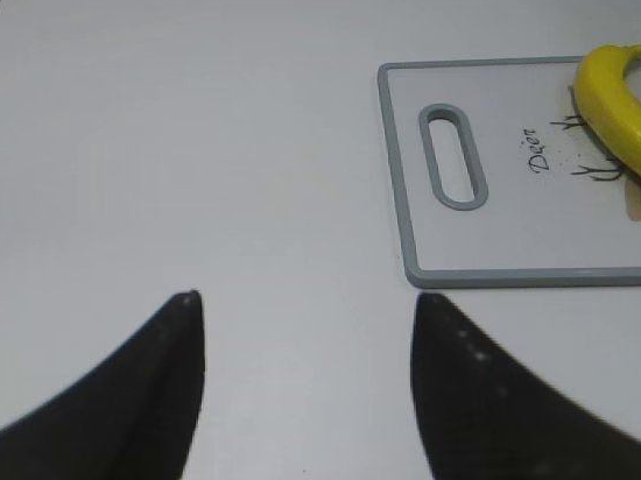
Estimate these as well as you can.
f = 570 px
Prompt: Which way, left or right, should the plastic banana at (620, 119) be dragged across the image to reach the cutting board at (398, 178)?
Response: left

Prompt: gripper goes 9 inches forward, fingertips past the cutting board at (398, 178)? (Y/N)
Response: N

